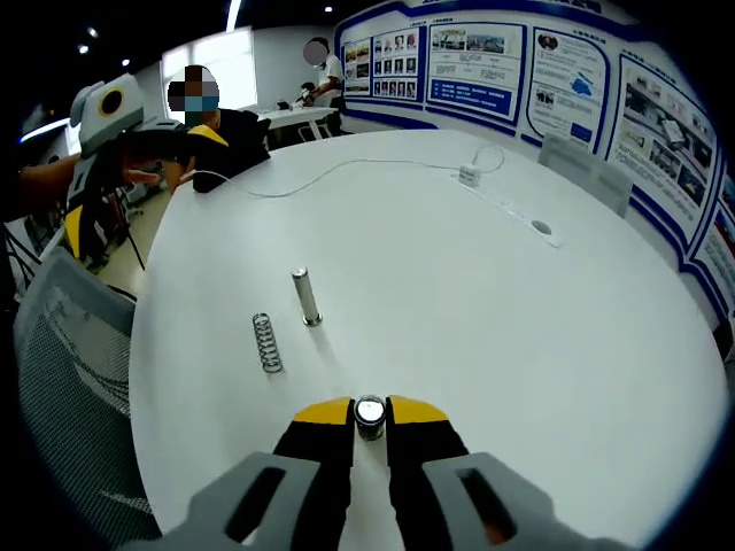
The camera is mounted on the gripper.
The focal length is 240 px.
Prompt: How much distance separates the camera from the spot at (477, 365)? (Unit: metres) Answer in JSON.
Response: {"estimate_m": 0.171}

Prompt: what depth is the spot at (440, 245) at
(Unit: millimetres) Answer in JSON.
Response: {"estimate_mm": 278}

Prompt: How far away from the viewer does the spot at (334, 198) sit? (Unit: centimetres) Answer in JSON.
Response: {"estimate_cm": 36.3}

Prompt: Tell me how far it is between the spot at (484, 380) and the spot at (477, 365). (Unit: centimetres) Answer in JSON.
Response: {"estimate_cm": 1.4}

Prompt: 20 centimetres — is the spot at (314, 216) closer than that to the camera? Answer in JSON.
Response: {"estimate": false}

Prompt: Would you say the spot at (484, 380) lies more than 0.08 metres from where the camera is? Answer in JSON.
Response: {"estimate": true}

